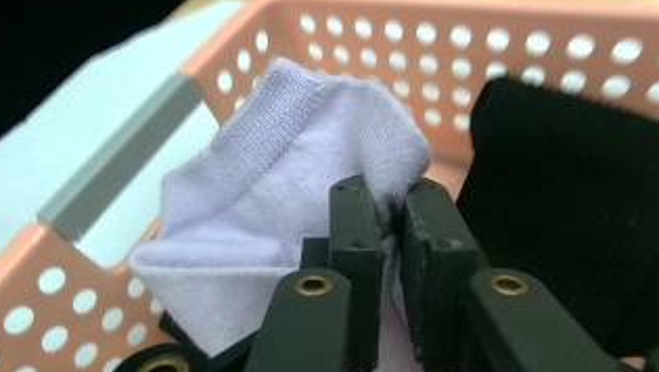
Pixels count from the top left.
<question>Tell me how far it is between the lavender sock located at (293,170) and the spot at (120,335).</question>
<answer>It comes to 4.2 inches.</answer>
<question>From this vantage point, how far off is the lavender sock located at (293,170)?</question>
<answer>Depth: 5.4 inches.</answer>
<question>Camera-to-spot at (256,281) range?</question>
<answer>Roughly 4.3 inches from the viewpoint.</answer>
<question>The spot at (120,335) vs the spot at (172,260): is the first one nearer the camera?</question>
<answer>No.</answer>
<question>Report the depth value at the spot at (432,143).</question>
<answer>The depth is 8.9 inches.</answer>
